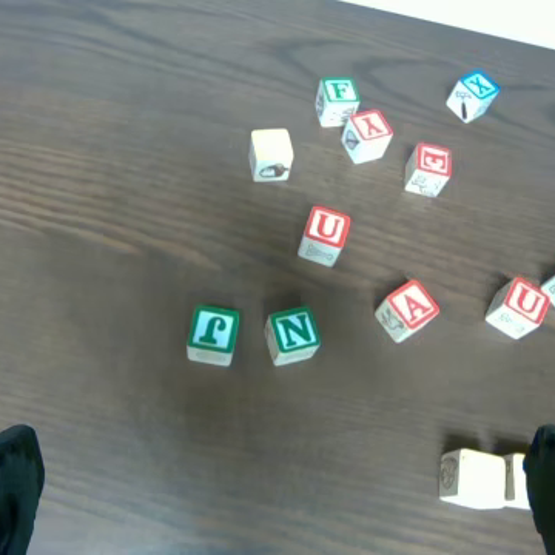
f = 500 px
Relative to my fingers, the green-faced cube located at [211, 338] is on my left.
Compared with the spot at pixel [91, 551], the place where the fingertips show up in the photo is higher.
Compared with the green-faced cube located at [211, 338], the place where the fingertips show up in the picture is lower.
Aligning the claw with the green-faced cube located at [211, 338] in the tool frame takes 0.044 m to the left and 0.107 m down.
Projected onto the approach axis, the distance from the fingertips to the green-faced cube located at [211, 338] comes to 0.206 m.
